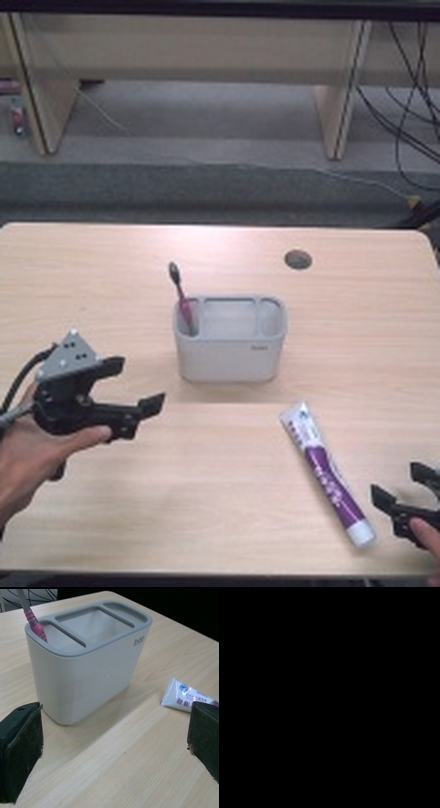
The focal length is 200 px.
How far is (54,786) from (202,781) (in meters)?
0.168

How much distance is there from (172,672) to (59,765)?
26.5 cm

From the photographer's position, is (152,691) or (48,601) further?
(48,601)

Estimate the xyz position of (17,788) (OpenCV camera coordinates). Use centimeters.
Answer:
(-3.4, 3.3, 7.1)

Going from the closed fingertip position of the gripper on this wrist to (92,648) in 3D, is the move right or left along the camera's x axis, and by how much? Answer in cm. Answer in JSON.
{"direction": "left", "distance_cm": 2.0}

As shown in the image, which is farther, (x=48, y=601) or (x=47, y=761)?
(x=48, y=601)

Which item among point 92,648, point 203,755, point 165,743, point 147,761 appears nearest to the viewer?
point 203,755

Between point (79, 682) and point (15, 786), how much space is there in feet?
0.463

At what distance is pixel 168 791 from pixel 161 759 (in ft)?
0.123

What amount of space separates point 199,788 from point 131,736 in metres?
0.095

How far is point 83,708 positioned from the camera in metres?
0.247

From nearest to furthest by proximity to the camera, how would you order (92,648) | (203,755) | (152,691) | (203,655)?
(203,755)
(92,648)
(152,691)
(203,655)

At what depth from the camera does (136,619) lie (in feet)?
0.868

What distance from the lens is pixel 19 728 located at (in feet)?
0.240

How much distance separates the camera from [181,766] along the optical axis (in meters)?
0.243

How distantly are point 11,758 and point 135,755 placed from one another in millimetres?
195

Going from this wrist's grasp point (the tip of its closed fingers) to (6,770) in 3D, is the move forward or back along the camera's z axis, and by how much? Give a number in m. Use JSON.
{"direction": "back", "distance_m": 0.051}

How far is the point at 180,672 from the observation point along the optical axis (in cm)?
38.1

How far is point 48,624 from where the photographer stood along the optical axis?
0.213m

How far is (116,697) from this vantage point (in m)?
0.304

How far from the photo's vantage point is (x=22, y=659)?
1.088ft

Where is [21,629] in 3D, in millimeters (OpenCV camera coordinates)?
(-180, -141, 396)

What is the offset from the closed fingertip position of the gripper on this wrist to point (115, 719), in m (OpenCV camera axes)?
(0.004, 0.021, 0.162)

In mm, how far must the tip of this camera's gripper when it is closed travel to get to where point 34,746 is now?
49

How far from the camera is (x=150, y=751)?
24.9cm

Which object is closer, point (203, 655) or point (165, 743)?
point (165, 743)

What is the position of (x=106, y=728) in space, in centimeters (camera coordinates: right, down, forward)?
(-0.4, 4.0, 26.2)
